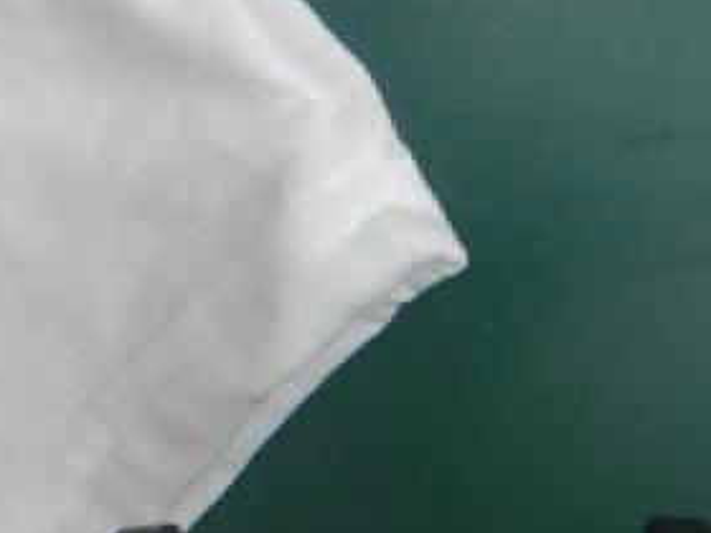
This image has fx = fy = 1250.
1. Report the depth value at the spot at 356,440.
Approximately 7.3 inches
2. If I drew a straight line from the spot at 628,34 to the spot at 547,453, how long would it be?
Approximately 2.5 inches
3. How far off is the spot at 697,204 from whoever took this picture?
Approximately 7.1 inches
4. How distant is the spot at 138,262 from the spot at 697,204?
Approximately 3.1 inches
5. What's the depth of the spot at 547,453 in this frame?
Approximately 7.4 inches
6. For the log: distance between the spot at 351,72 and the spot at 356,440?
Approximately 2.1 inches
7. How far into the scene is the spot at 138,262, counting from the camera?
Approximately 6.9 inches
